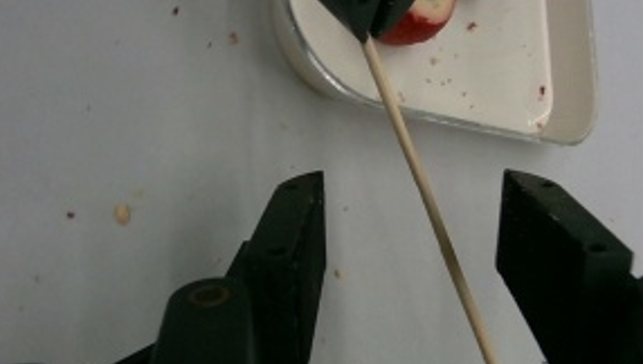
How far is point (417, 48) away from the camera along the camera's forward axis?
0.531 feet

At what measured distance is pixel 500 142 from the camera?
0.611ft

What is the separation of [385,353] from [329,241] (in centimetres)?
3.9

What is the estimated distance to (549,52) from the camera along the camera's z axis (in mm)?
207

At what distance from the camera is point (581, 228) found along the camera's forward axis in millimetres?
69

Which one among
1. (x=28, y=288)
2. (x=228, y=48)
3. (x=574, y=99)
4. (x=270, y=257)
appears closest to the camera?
(x=270, y=257)

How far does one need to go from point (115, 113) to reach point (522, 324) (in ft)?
0.52

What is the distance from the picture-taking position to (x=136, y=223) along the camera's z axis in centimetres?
11.2

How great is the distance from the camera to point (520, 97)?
7.53 inches

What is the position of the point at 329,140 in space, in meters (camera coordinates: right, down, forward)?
(0.003, -0.012, 0.142)

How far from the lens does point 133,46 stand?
116mm

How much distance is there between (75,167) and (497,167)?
14.2 cm

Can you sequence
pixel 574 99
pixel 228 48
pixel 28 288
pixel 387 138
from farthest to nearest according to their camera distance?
pixel 574 99 > pixel 387 138 > pixel 228 48 > pixel 28 288

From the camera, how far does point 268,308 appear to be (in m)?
0.07

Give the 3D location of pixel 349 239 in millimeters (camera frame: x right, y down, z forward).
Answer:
(9, 17, 142)

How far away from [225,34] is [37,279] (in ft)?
0.23

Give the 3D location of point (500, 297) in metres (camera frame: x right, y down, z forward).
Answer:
(0.067, 0.043, 0.176)

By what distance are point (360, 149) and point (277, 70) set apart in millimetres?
34

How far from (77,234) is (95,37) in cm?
4.3

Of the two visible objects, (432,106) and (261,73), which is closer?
(261,73)

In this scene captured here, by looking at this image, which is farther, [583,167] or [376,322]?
[583,167]

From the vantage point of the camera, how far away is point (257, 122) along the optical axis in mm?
130

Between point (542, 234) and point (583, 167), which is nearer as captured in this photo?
point (542, 234)
